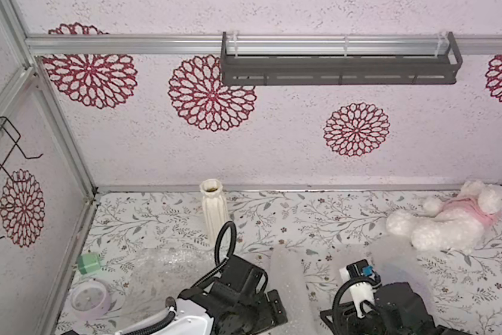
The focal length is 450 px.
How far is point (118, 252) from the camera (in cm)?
110.3
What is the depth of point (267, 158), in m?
1.212
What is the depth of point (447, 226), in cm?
100.5
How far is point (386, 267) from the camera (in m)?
1.024
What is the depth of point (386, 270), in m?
1.034
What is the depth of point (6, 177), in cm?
84.1
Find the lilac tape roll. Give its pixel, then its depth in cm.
(91, 301), 98.4 cm
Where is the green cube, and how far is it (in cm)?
(89, 264), 106.5 cm
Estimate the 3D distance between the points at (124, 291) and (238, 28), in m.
0.634
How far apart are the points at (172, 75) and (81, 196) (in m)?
0.474
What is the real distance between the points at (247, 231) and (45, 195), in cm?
48.9
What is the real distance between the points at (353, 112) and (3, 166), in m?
0.772
